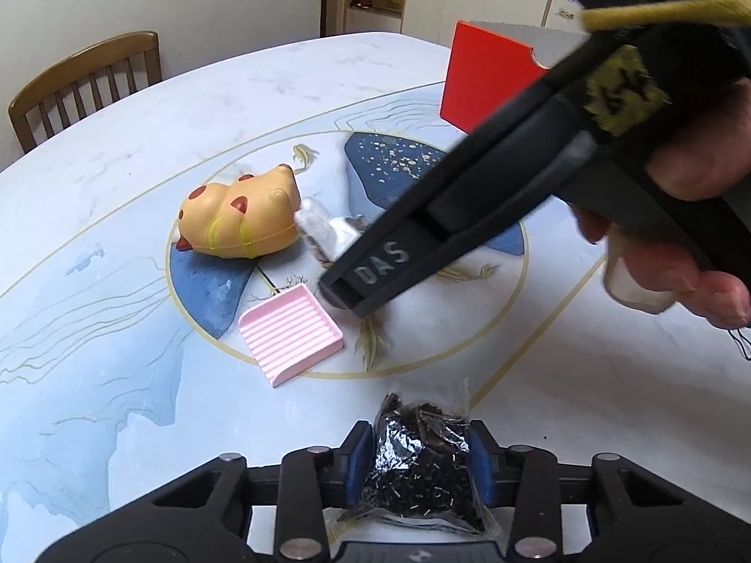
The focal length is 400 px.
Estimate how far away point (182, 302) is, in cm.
19.3
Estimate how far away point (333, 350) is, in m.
0.188
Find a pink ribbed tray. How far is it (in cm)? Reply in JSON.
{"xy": [292, 334], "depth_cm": 19.1}
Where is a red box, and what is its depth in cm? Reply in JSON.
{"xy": [489, 86], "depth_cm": 30.1}
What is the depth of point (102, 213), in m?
0.228
